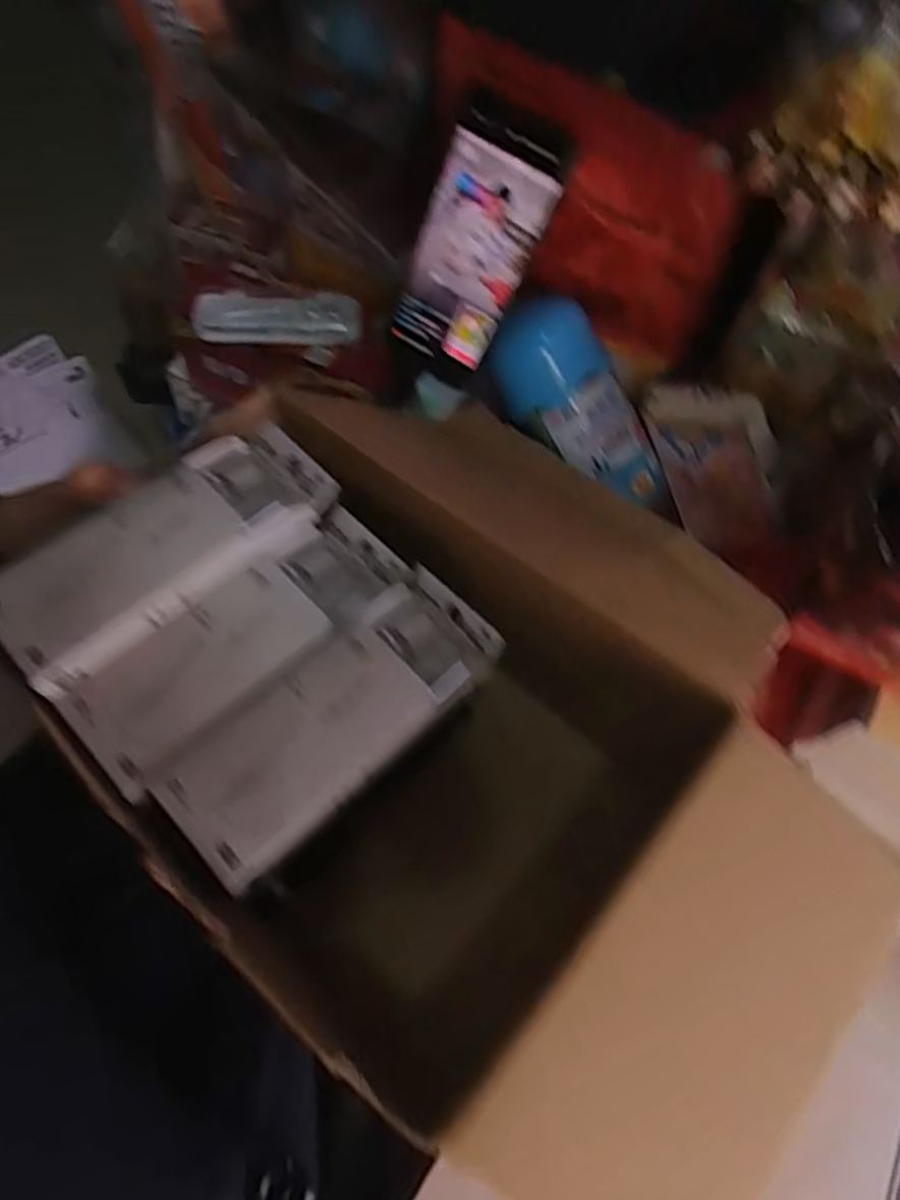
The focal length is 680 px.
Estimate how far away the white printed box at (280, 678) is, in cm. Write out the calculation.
Endpoints: (133, 804), (405, 562)
Real span: about 16.1 cm
Span in pixels = sqrt((405 - 133)^2 + (804 - 562)^2) = 364 px
Distance from the camera = focal length * real span / span in pixels = 680 * 16.1 / 364 = 30.1 cm
